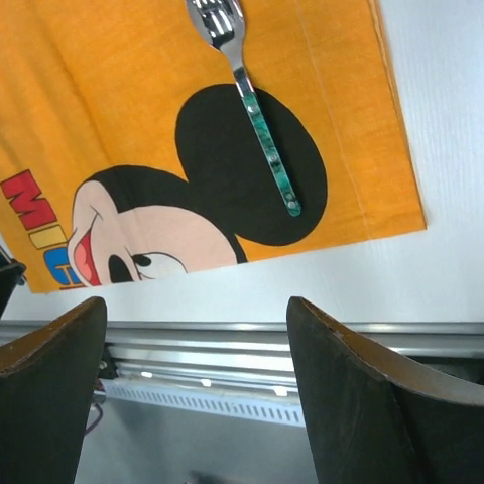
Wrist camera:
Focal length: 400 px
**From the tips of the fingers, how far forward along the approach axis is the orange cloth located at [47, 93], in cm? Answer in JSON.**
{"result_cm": 32.7}

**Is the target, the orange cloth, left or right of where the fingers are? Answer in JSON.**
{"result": "left"}

